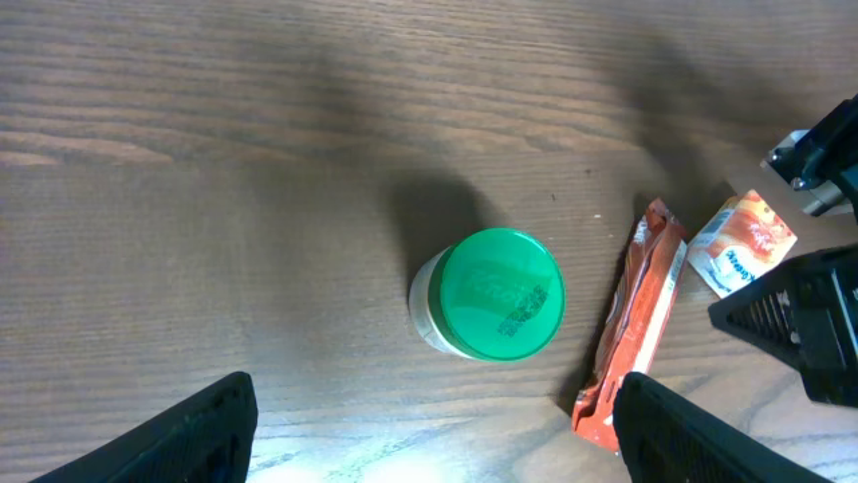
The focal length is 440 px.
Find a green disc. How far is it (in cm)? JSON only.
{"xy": [496, 283], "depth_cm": 21.2}
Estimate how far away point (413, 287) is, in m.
0.274
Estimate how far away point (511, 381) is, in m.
0.289
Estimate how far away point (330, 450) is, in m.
0.256
